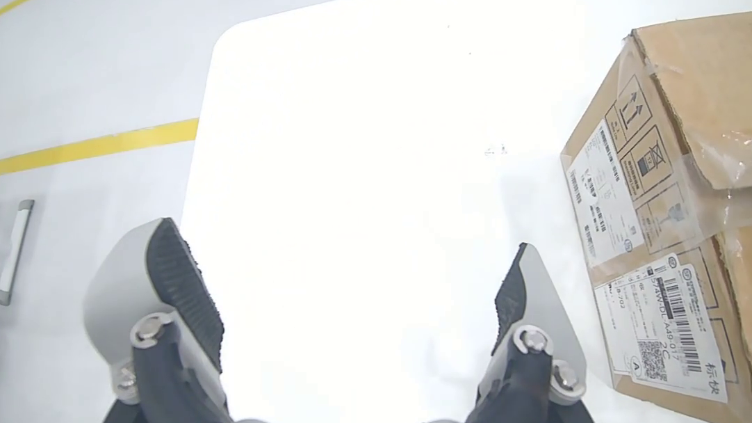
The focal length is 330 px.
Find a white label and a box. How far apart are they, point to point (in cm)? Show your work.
White label: at (654, 318), depth: about 21.6 cm
Box: at (684, 159), depth: about 17.3 cm
Difference in the image plane: about 10.2 cm
Depth difference = 21.6 - 17.3 = 4.3 cm
Distance = sqrt(difference in the image plane^2 + depth difference^2) = sqrt(10.2^2 + 4.3^2) = 11.1 cm
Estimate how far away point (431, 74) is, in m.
0.42
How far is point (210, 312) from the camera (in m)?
0.11
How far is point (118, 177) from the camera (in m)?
1.36
